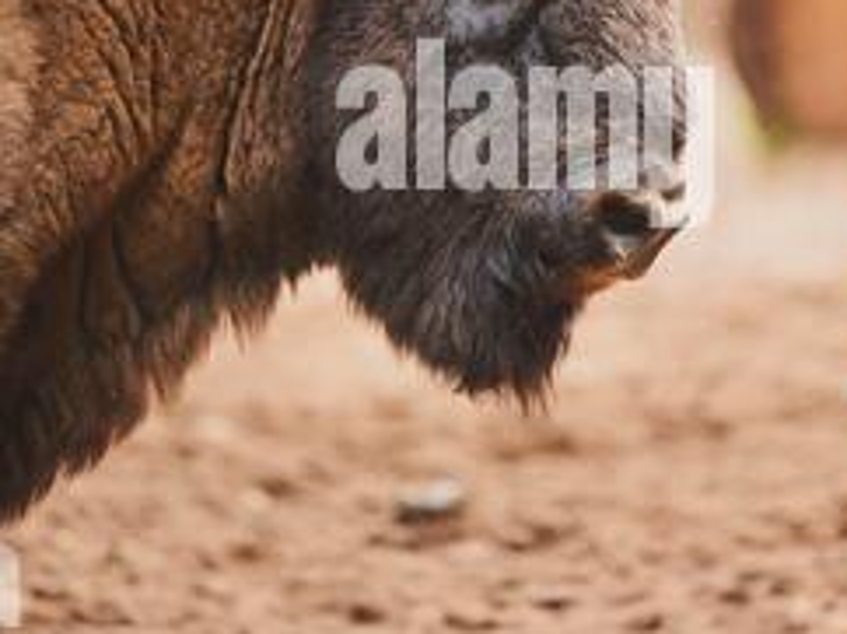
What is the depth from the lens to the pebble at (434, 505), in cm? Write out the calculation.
Edge pixels: (393, 507), (466, 499)
True size across the view: about 20.0 cm
Size in the image = sqrt((466 - 393)^2 + (507 - 499)^2) = 73 px
Focal length: about 5380 px
Depth = focal length * true size / size in the image = 5380 * 20.0 / 73 = 1474.0 cm
